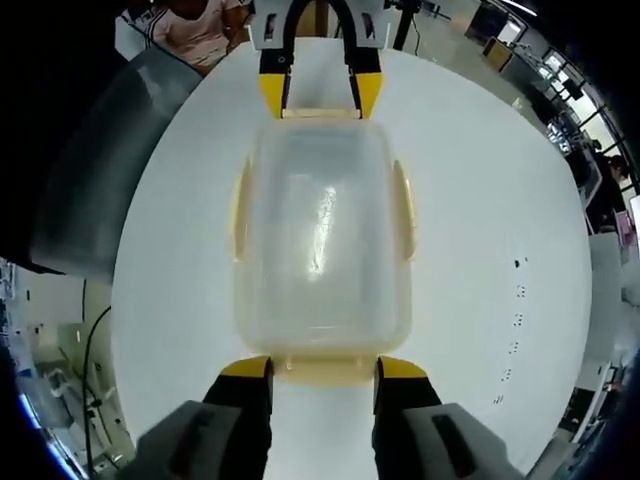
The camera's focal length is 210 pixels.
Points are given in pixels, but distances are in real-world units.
Query: What distance separates pixel 354,409 from pixel 501,271? Answer in a sentence.
Result: The real-world distance between pixel 354,409 and pixel 501,271 is approximately 256 mm.
Query: How far is pixel 354,409 from me, looking through this camera? Answer in a sentence.
Result: The depth at pixel 354,409 is 180 mm.
Query: Give me the depth of the table at 480,200. Answer in a sentence.
Result: Along the camera's viewing axis, the table at 480,200 is 225 mm out.
Query: Estimate the camera's range to pixel 439,243. Answer in a sentence.
Result: From the lens, pixel 439,243 is about 212 mm away.
